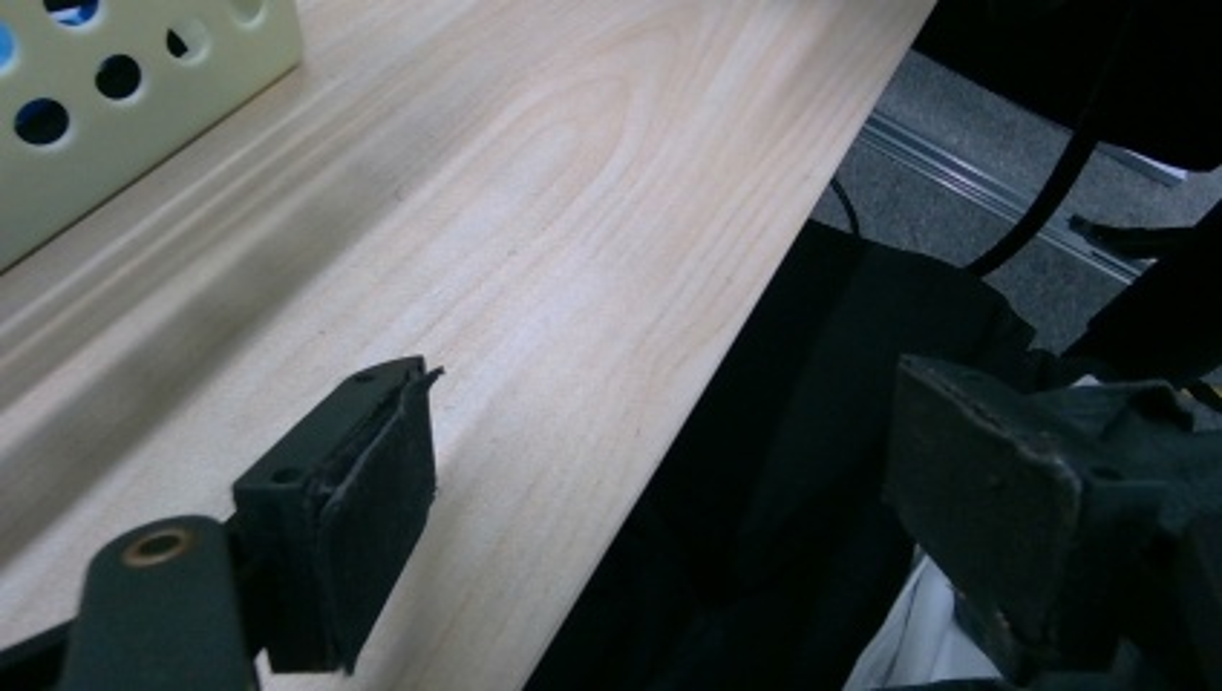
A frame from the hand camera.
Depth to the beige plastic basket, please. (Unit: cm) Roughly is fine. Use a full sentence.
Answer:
The beige plastic basket is at a depth of 11 centimetres.
